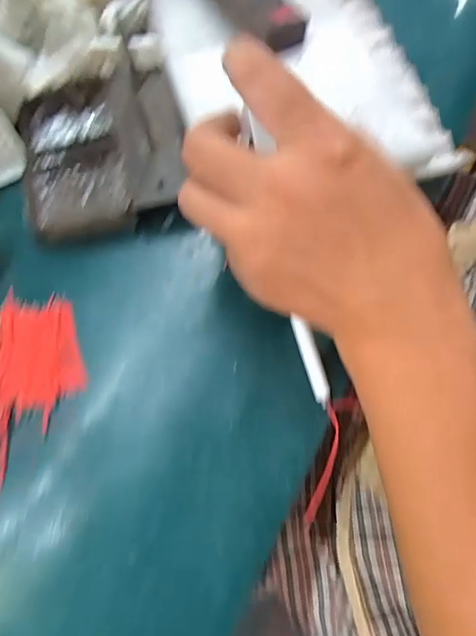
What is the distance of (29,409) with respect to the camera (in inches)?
9.08

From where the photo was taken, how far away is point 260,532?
0.214 m

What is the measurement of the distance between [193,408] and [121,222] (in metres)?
0.120

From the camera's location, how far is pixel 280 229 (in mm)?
169

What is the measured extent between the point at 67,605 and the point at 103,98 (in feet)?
1.004

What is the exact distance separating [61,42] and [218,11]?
0.112m

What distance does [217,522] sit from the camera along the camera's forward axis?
0.712 feet

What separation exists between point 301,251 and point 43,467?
0.175 metres

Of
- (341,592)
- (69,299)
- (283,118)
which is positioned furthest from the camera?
(341,592)

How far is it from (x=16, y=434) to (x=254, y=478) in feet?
0.427

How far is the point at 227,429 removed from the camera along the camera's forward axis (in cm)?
23.8

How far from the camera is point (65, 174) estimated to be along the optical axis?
27.2 cm

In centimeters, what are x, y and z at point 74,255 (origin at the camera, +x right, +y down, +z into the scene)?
(-10.0, -3.8, 25.7)

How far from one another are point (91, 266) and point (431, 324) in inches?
7.53

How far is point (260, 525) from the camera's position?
0.216m

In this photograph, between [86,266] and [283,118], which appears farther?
[86,266]

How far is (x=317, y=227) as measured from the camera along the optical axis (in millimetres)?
166

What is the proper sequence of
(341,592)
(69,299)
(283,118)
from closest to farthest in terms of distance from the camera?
(283,118), (69,299), (341,592)

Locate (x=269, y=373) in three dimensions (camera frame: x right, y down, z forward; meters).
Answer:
(0.018, 0.032, 0.247)

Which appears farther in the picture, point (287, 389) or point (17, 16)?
point (17, 16)

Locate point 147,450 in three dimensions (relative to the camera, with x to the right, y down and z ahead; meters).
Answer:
(-0.050, 0.073, 0.233)

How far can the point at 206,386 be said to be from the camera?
0.247 meters

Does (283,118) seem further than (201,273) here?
No
